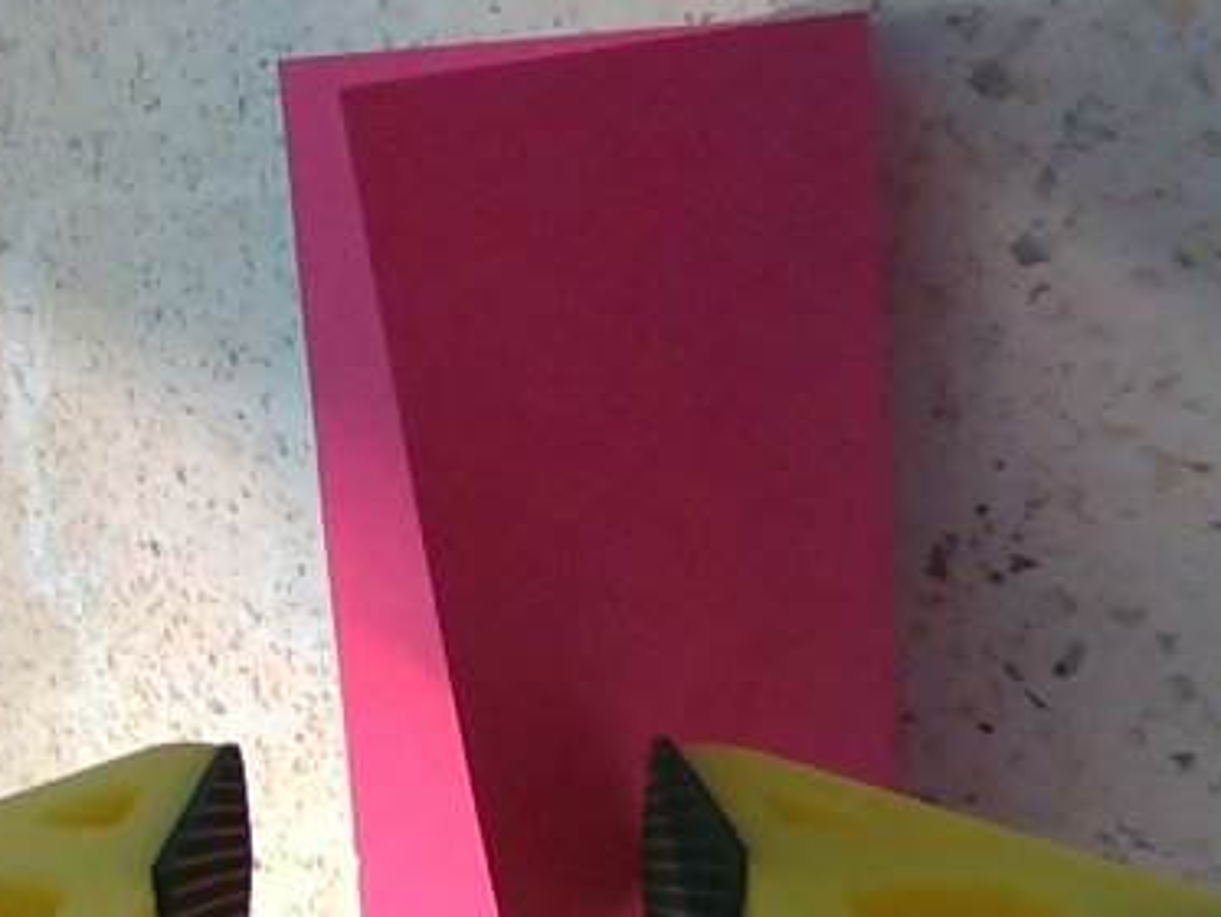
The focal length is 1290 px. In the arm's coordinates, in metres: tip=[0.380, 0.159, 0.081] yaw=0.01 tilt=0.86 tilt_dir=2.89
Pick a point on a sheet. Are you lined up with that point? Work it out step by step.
Sheet: pixel (649, 515)
Going straight down, the gripper lands at: (582, 728)
Error right in the image ≈ -0.001 m
Error up in the image ≈ 0.015 m
Image right, in the arm's axes = (cos(yaw), sin(yaw)) = (cos(0.01), sin(0.01)) = (1.000, 0.010)
Image up, in the arm's axes = (-sin(yaw), cos(yaw)) = (-0.010, 1.000)
Move = error right × image right + error up × image up = -0.001 × (1.000, 0.010) + 0.015 × (-0.010, 1.000) = (-0.001, 0.015) m
New position = tip + move = (0.380, 0.159) + (-0.001, 0.015) = (0.379, 0.174) m
Length of the move = √((-0.001)² + 0.015²) = 0.015 m
Lined up (within 0.02 m)? 0.015 < 0.02, so yes
